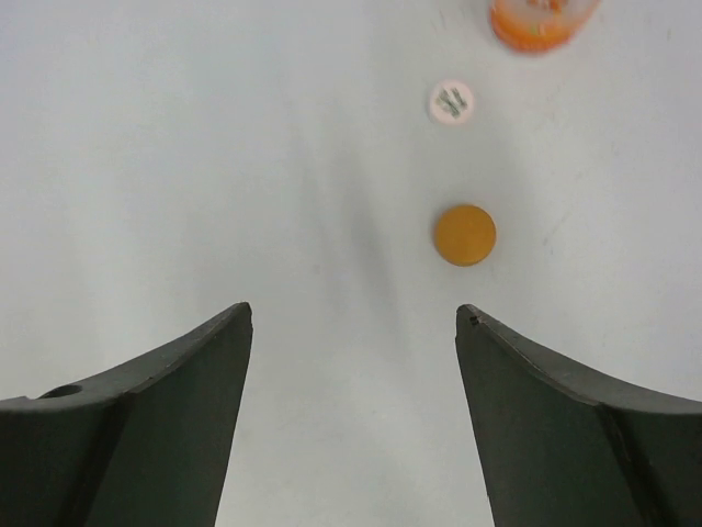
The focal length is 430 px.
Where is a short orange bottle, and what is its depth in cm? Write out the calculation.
Pixel: (534, 26)
Endpoints: (493, 26), (580, 26)
Size in pixels = 580 - 493 = 87 px
True size ≈ 5.1 cm
Distance from the camera = focal length · true size / size in pixels = 430 · 5.1 / 87 = 25.2 cm
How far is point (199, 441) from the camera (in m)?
0.10
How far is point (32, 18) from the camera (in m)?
0.34
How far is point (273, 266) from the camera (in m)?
0.30
